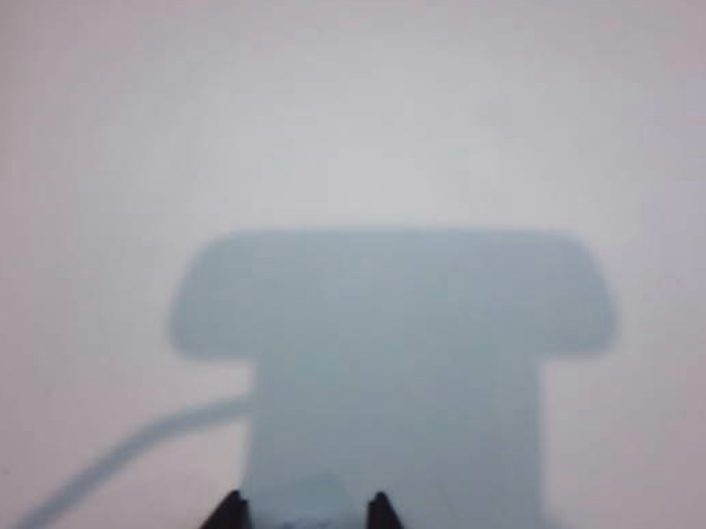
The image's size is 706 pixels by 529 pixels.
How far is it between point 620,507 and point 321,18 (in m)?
0.12

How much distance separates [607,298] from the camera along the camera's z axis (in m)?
0.12

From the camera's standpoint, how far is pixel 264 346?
0.12 meters

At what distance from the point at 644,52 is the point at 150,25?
0.349 feet

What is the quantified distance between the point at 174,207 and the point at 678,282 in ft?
0.33

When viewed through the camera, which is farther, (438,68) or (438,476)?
(438,68)

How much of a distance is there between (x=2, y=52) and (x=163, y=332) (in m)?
0.07

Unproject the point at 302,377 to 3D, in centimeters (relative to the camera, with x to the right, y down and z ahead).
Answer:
(-1.0, 2.1, 11.7)

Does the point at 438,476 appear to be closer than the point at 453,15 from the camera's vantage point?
Yes

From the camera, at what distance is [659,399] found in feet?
0.38

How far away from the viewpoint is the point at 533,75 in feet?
0.43

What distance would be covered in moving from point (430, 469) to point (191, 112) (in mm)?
86

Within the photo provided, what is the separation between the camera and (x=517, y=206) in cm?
12.5

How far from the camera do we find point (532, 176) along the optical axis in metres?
0.13

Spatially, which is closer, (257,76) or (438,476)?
(438,476)

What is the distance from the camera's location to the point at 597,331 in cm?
11.9

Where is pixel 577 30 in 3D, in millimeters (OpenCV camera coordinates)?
(49, -51, 135)

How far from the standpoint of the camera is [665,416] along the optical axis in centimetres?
11.5

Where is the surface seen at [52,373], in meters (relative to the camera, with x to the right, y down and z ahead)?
(-0.056, 0.020, 0.117)

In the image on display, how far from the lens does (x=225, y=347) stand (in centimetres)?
11.8

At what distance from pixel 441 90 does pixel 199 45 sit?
0.05 meters
